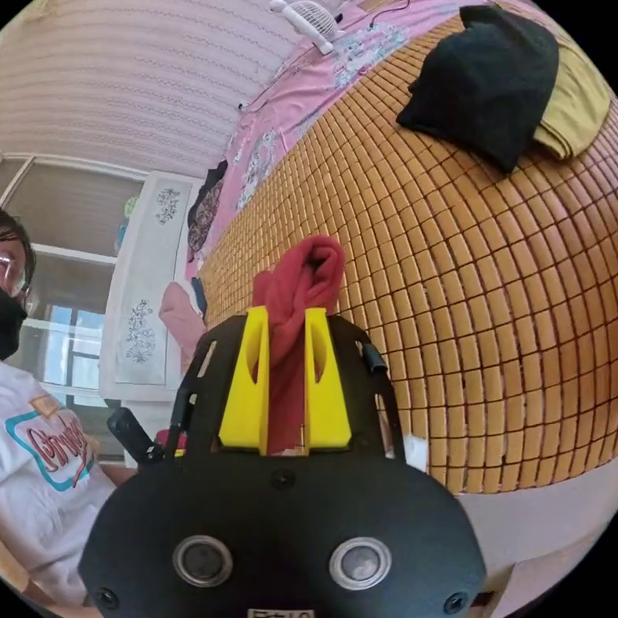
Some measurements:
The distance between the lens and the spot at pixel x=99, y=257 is 1.08 m.
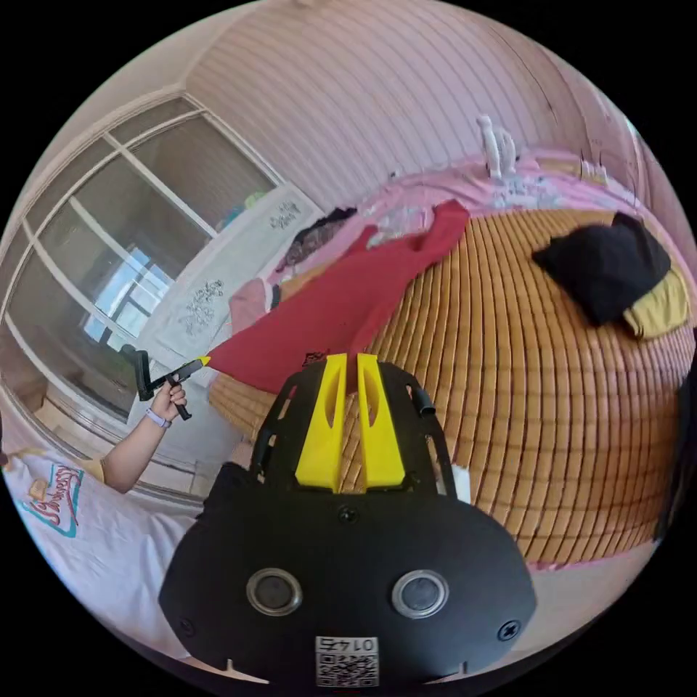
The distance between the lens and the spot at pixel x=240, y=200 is 1.35 m.
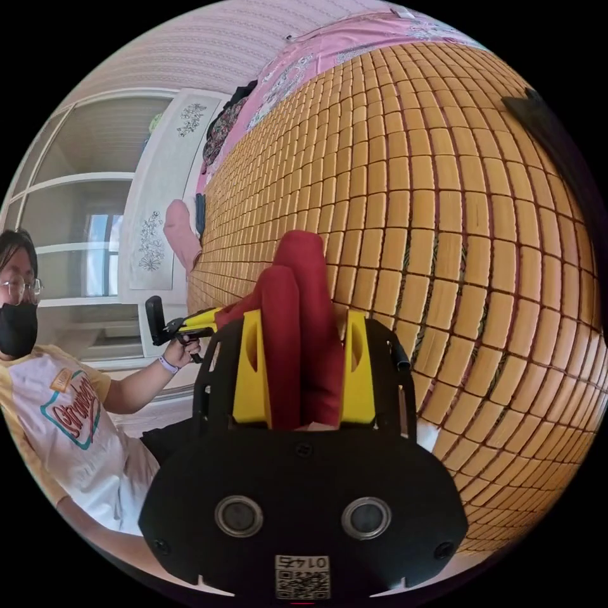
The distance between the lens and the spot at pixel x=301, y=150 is 0.22 m.
